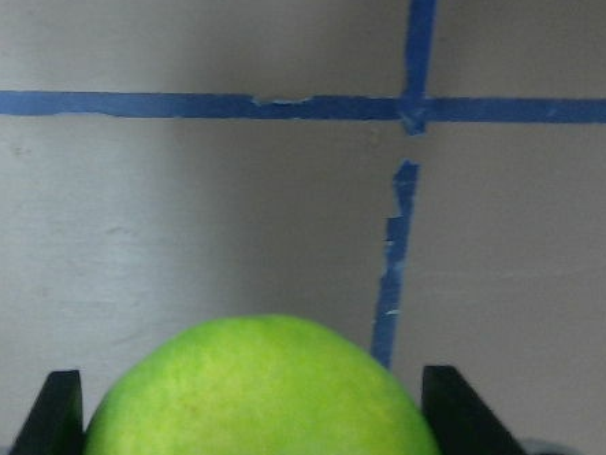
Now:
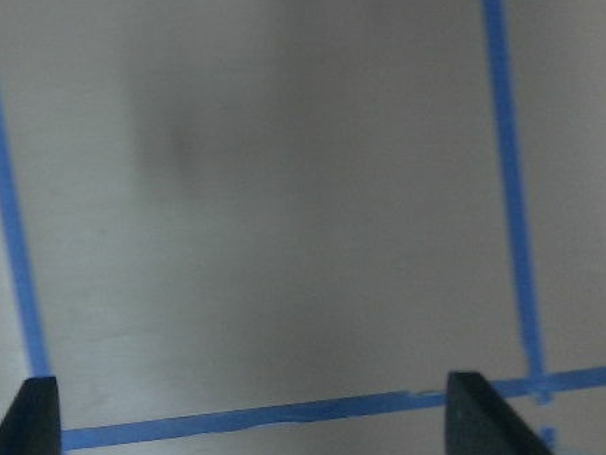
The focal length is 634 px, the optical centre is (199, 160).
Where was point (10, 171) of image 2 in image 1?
out of view
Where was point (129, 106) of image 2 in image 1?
out of view
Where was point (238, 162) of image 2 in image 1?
out of view
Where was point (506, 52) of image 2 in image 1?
out of view
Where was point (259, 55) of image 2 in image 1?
out of view
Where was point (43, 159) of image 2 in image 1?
out of view
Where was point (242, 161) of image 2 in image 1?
out of view
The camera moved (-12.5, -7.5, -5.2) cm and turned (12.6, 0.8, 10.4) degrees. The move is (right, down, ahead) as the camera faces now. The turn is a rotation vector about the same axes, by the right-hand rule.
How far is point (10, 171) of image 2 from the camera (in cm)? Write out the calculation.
Match in image 1: out of view, so can't triangulate
Depth ≈ 29.6 cm
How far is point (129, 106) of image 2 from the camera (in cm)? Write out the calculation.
Match in image 1: out of view, so can't triangulate
Depth ≈ 29.4 cm
